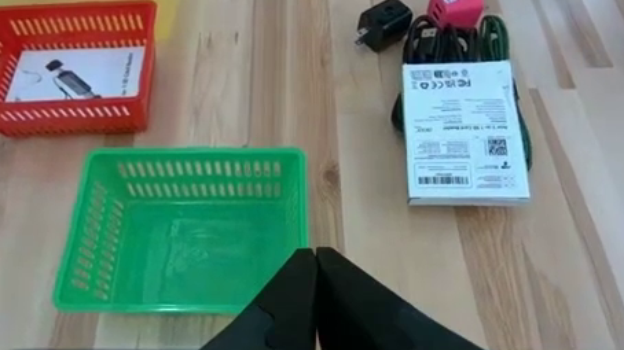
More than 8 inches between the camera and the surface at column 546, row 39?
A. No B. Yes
B

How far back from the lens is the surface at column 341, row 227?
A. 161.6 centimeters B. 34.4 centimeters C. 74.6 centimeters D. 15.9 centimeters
B

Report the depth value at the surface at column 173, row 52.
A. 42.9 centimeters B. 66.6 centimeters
A

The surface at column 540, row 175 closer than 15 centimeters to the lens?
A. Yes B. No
B

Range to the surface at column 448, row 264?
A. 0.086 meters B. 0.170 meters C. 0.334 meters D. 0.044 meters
C

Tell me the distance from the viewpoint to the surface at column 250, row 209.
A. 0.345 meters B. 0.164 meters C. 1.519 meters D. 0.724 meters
A

